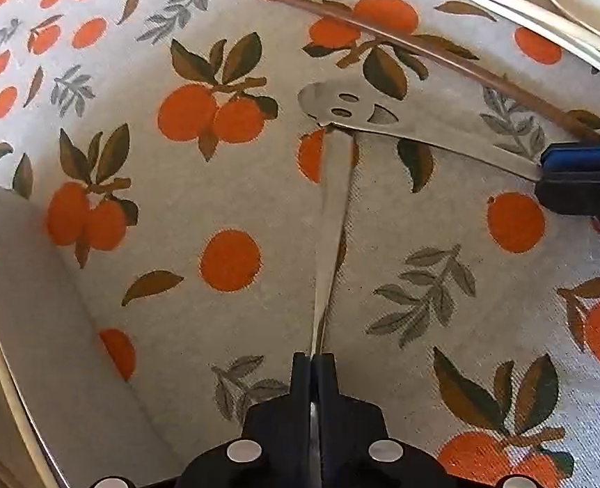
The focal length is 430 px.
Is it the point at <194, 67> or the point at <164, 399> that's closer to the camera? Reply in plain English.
The point at <164, 399>, it seems.
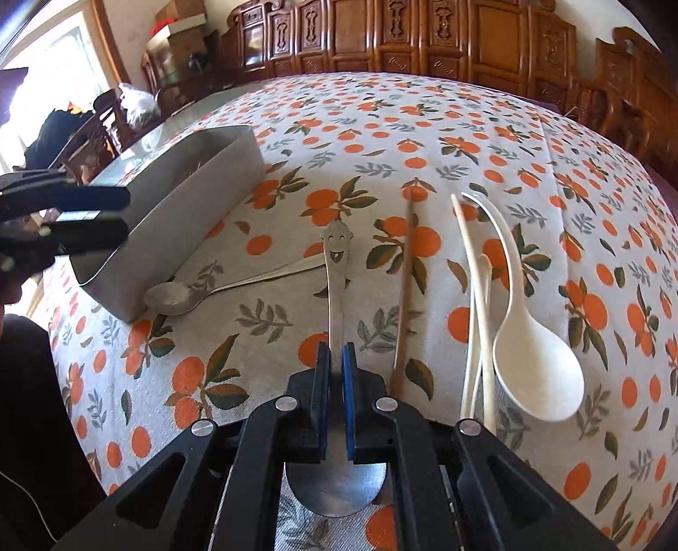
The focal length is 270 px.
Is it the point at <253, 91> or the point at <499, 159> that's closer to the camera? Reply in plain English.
The point at <499, 159>, it seems.
